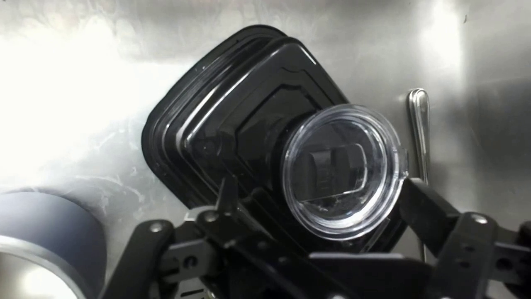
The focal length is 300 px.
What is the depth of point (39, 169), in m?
0.192
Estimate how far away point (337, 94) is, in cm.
21.6
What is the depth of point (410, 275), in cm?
8.8
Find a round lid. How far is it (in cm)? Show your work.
Position in the image: (343, 167)
Endpoints: (287, 200), (399, 143)
Span in pixels = √((399 − 287)² + (200 − 143)²) = 126 px
Actual span ≈ 8.6 cm
Distance = focal length × actual span / span in pixels = 300 × 8.6 / 126 = 20.5 cm
